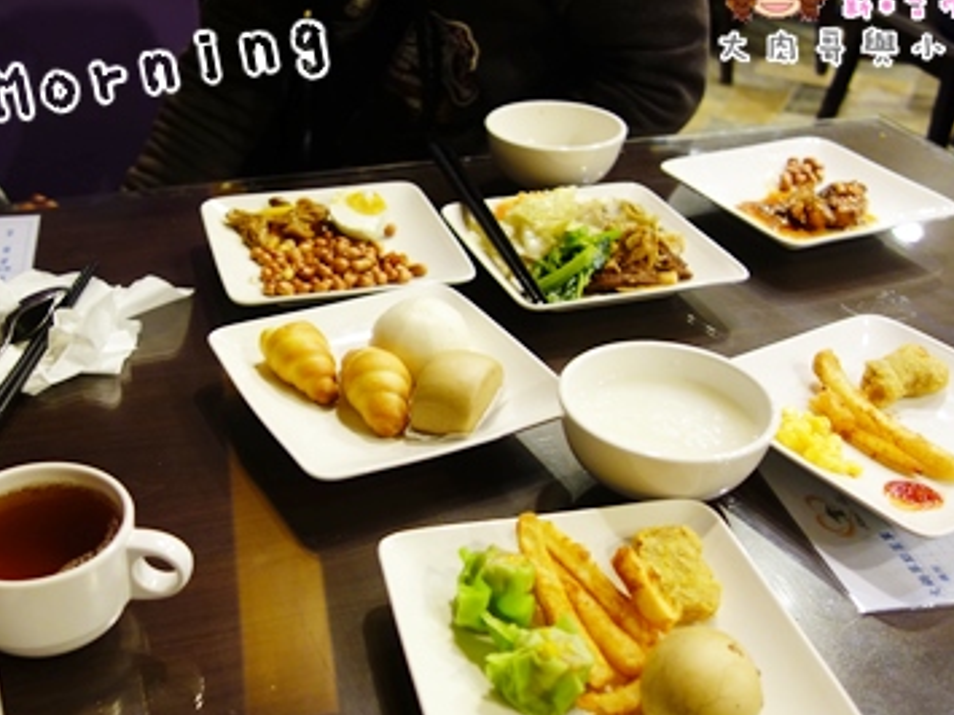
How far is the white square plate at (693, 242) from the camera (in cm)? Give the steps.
Opposite edges: (442, 209), (748, 276)
True size ≈ 22.3 cm
Apparent size = √((748 − 442)² + (276 − 209)²) = 313 px
Focal length ≈ 1150 px
Distance from the camera = focal length × true size / apparent size = 1150 × 22.3 / 313 = 81.9 cm
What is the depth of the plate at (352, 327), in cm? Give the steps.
Opposite edges: (255, 415), (536, 355)
True size ≈ 16.8 cm
Apparent size = √((536 − 255)² + (415 − 355)²) = 287 px
Distance from the camera = focal length × true size / apparent size = 1150 × 16.8 / 287 = 67.3 cm
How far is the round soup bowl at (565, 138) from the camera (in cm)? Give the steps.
Opposite edges: (488, 145), (627, 136)
True size ≈ 11.4 cm
Apparent size = √((627 − 488)² + (145 − 136)²) = 139 px
Distance from the camera = focal length × true size / apparent size = 1150 × 11.4 / 139 = 94.3 cm
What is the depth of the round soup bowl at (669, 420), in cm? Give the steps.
Opposite edges: (561, 420), (779, 420)
True size ≈ 11.4 cm
Apparent size = 779 − 561 = 218 px
Distance from the camera = focal length × true size / apparent size = 1150 × 11.4 / 218 = 60.1 cm
